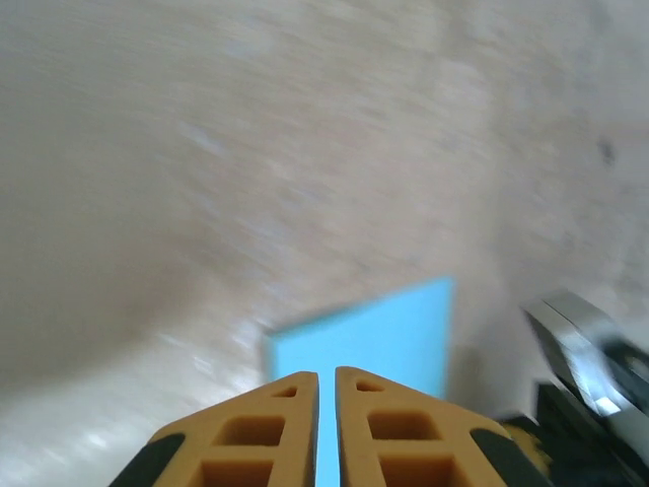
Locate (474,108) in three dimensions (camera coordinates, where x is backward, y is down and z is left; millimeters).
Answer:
(-169, -57, -66)

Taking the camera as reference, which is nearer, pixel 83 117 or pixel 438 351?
pixel 83 117

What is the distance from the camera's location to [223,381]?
117mm

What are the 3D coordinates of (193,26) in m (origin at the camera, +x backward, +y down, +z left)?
(-0.093, -0.051, 0.030)

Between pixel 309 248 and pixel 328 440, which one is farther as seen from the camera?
pixel 328 440

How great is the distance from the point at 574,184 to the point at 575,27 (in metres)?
0.092

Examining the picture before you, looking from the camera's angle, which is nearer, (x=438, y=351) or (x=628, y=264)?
(x=438, y=351)

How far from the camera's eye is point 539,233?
0.233 meters

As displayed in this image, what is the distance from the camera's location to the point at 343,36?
120 mm

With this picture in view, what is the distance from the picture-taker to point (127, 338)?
0.320 feet

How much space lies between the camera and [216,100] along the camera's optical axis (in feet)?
0.329

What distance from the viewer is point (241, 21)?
0.329ft

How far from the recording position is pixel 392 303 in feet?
0.524

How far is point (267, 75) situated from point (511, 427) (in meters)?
0.205

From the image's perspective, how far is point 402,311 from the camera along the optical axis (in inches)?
6.46

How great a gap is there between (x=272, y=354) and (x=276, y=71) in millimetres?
85

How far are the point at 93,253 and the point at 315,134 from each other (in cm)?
6.9

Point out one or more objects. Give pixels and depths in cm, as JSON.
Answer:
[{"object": "paper", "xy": [375, 334], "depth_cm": 15.6}]
